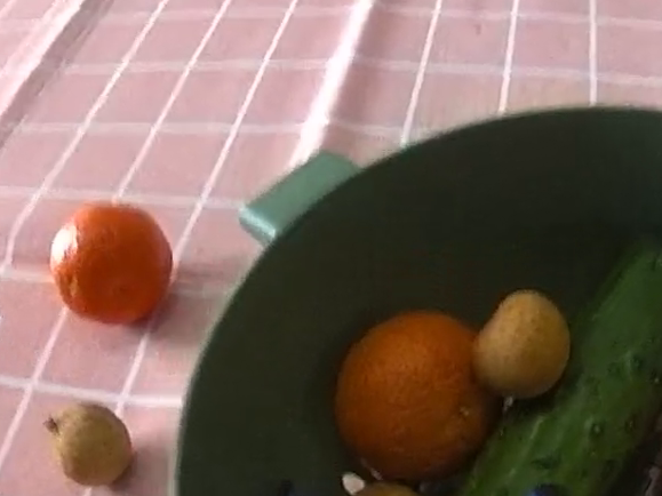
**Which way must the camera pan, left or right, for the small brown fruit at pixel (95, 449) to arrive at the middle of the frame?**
Left.

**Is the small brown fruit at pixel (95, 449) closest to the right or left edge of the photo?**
Left.

